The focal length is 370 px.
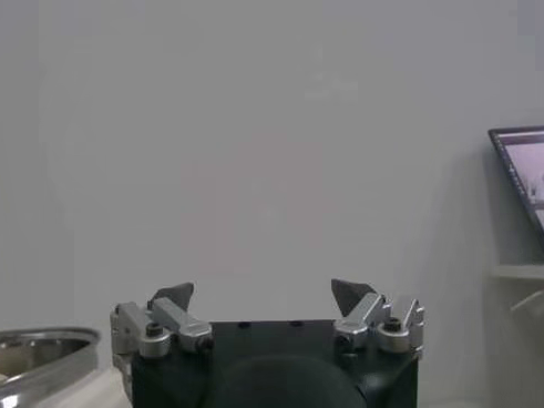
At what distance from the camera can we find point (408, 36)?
723mm

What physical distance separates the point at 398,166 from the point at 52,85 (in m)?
0.649

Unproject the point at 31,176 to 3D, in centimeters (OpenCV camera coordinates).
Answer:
(-42.3, -4.8, 61.7)

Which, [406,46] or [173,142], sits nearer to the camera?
[173,142]

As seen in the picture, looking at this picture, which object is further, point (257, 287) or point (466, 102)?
point (466, 102)

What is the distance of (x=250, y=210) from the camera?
0.646m

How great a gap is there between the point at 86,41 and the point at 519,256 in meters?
0.887

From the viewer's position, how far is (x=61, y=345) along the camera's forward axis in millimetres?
381

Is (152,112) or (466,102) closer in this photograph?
(152,112)

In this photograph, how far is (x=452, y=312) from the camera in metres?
0.652

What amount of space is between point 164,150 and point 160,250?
177mm

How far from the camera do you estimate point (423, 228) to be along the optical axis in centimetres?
67.0

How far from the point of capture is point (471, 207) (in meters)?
0.684

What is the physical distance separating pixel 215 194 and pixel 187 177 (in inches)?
2.27

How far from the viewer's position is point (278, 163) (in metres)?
0.662

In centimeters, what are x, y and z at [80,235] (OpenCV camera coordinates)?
(-33.2, 5.4, 61.2)

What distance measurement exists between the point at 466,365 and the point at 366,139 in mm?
434

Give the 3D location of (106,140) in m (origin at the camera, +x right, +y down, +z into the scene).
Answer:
(-0.296, -0.114, 0.639)

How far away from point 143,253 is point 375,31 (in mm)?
601

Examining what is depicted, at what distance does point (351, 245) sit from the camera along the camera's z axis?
65.3 cm

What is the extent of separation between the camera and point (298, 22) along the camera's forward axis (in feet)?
2.315
